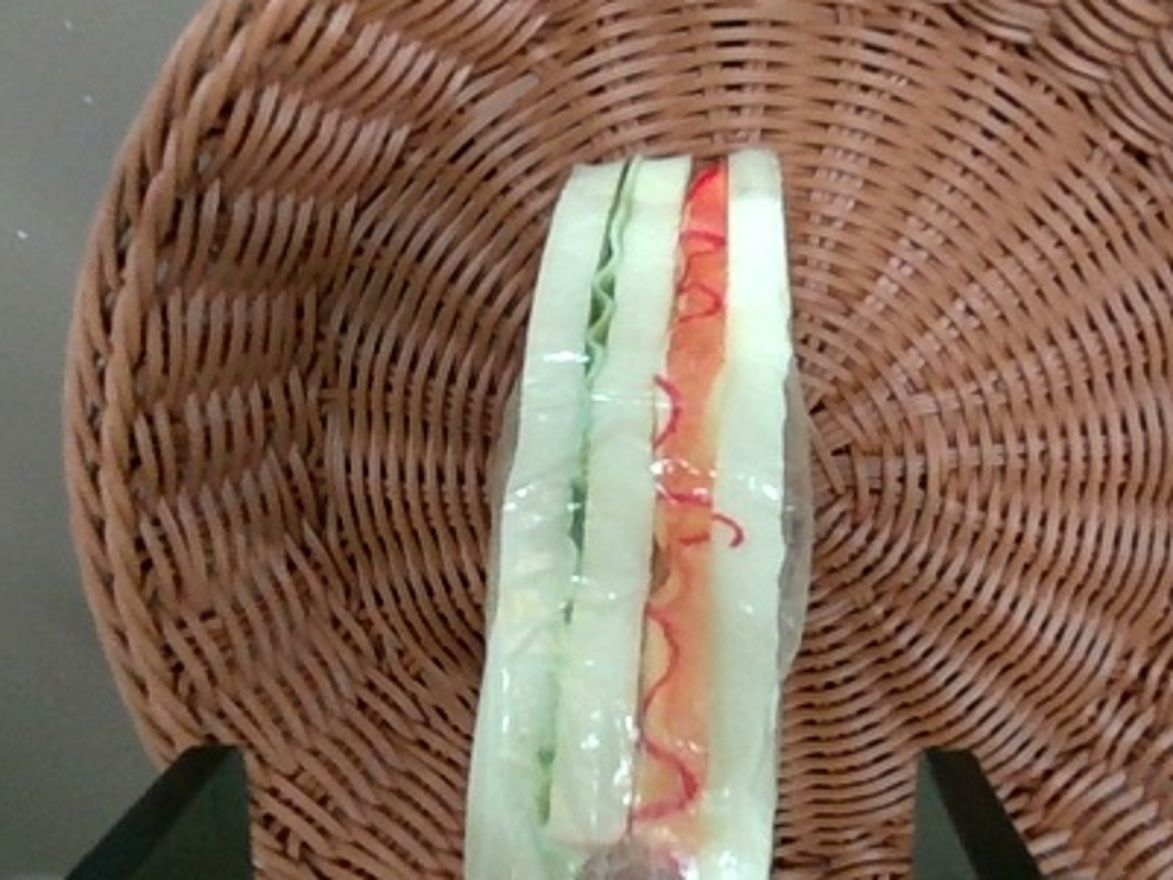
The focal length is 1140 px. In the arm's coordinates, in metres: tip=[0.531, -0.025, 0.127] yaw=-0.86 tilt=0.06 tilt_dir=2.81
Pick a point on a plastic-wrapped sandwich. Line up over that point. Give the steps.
Plastic-wrapped sandwich: pixel (633, 597)
Spot straight below the gripper: (601, 718)
Offset right in the picture ≈ 0.004 m
Offset up in the picture ≈ 0.014 m
Picture right, in the arm's axes = (cos(yaw), sin(yaw)) = (cos(-0.86), sin(-0.86)) = (0.652, -0.758)
Picture up, in the arm's axes = (-sin(yaw), cos(yaw)) = (0.758, 0.652)
Move = offset right * picture right + offset up * picture up = 0.004 * (0.652, -0.758) + 0.014 * (0.758, 0.652) = (0.013, 0.006) m
Goal = tip + move = (0.531, -0.025) + (0.013, 0.006) = (0.544, -0.019) m
Length of the move = sqrt(0.013^2 + 0.006^2) = 0.014 m
Lined up before moving (within 0.02 m)? 0.014 < 0.02, so yes
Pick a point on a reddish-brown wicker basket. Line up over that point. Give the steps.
Reddish-brown wicker basket: pixel (1107, 273)
Spot straight below the gripper: (601, 718)
Offset right in the picture ≈ 0.106 m
Offset up in the picture ≈ 0.060 m
Picture right, in the arm's axes = (cos(yaw), sin(yaw)) = (cos(-0.86), sin(-0.86)) = (0.652, -0.758)
Picture up, in the arm's axes = (-sin(yaw), cos(yaw)) = (0.758, 0.652)
Move = offset right * picture right + offset up * picture up = 0.106 * (0.652, -0.758) + 0.060 * (0.758, 0.652) = (0.115, -0.041) m
Goal = tip + move = (0.531, -0.025) + (0.115, -0.041) = (0.646, -0.066) m
Length of the move = sqrt(0.115^2 + (-0.041)^2) = 0.122 m
Lined up before moving (within 0.02 m)? 0.122 >= 0.02, so no
